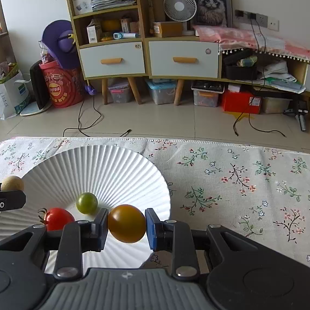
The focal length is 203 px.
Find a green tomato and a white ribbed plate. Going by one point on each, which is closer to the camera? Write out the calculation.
Green tomato: at (87, 202), depth ≈ 23.8 cm
White ribbed plate: at (100, 166), depth ≈ 27.9 cm
Depths: 23.8 < 27.9
Answer: green tomato
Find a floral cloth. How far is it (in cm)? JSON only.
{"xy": [249, 187], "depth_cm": 24.8}
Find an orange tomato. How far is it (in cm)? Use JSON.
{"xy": [126, 223], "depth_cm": 13.3}
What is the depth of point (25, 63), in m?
1.370
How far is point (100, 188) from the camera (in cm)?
26.8
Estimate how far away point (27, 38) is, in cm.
121.7
